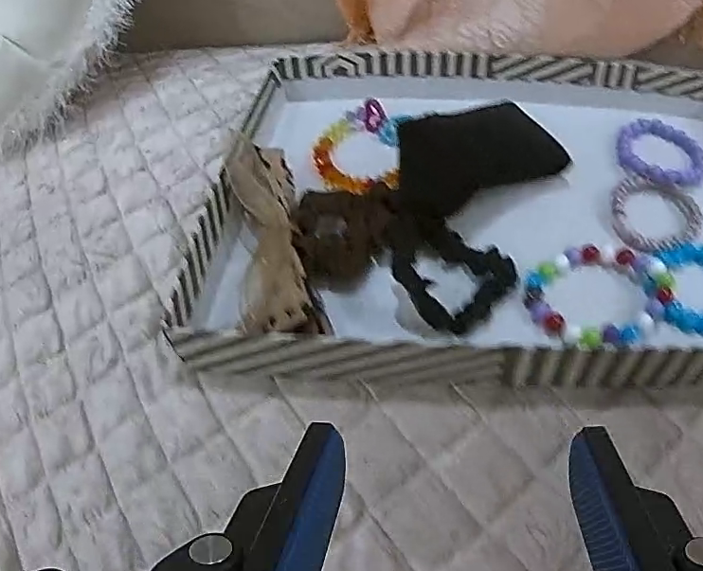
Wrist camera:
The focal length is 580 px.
Measured point to point, the striped tray located at x=518, y=367 and the spot at x=635, y=236 are 11 cm apart.
The distance between the lens and the spot at x=651, y=536 is 7 cm.
The distance between the lens and the striped tray located at x=518, y=367 is 23 cm.
